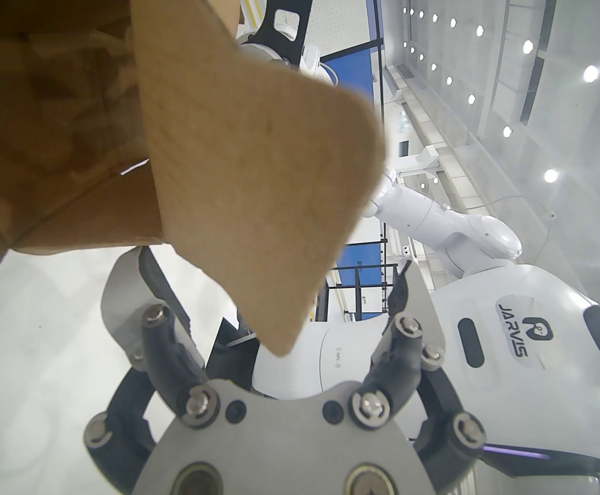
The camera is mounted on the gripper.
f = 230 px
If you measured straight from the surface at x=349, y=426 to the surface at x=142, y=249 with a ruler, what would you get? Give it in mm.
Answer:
approximately 102mm
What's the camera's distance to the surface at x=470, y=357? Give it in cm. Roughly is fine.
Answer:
approximately 31cm
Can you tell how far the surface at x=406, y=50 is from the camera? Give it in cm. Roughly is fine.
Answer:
approximately 533cm
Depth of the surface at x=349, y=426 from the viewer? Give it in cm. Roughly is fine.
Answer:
approximately 5cm
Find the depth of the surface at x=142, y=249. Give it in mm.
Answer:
approximately 97mm
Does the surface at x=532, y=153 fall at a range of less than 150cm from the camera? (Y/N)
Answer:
N
